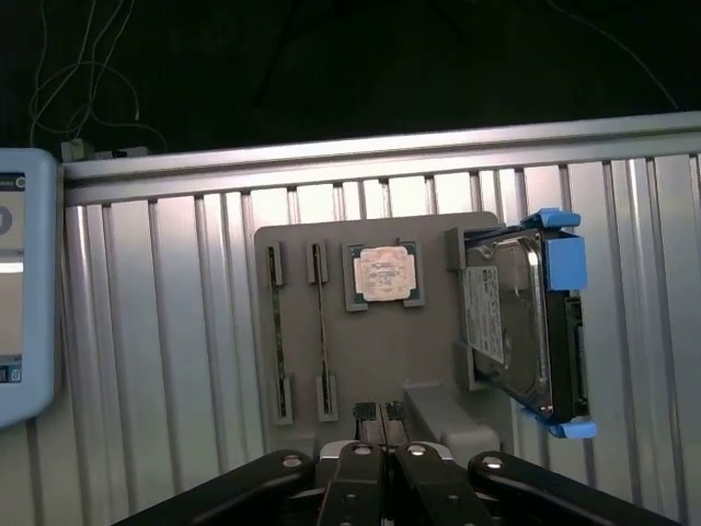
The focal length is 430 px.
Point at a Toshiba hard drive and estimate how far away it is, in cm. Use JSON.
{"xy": [524, 322], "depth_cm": 23.7}
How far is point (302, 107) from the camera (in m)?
1.200
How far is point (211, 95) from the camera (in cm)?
120.4
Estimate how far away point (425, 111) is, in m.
1.209
